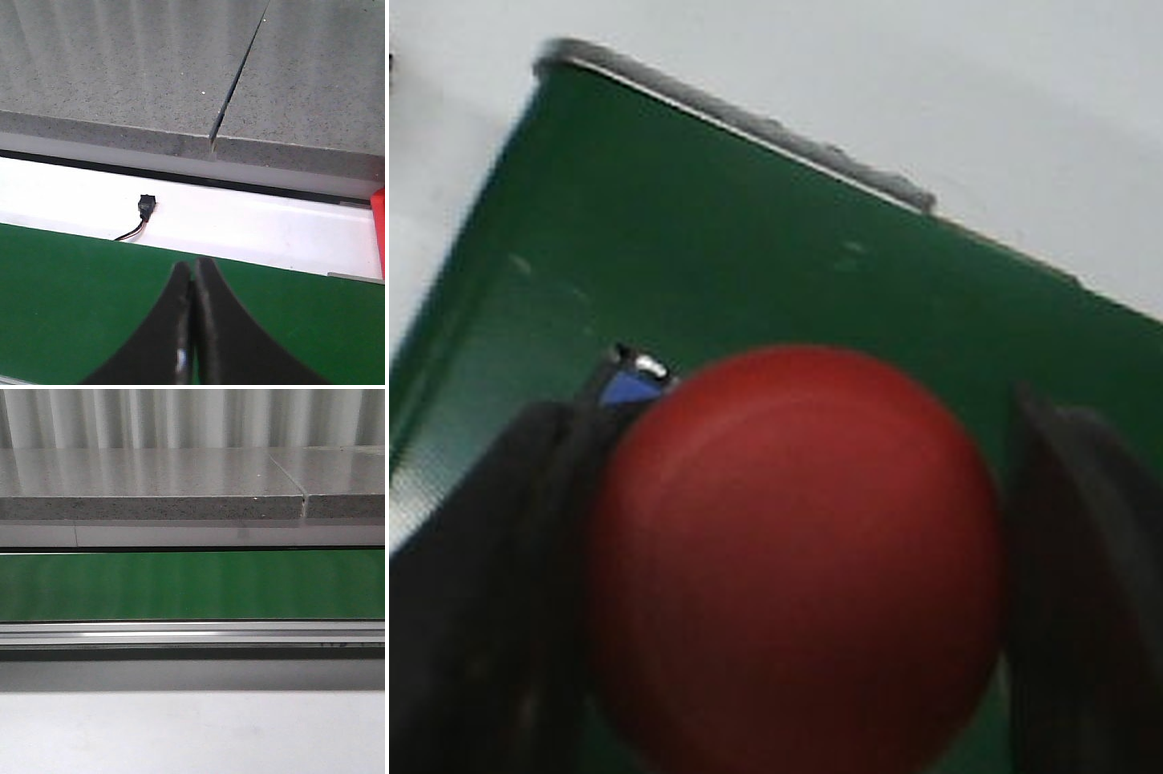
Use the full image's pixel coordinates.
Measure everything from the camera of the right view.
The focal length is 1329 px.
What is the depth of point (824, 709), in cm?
10.9
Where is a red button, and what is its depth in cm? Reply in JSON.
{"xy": [792, 590], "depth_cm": 11.0}
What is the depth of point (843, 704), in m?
0.109
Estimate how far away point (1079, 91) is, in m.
0.350
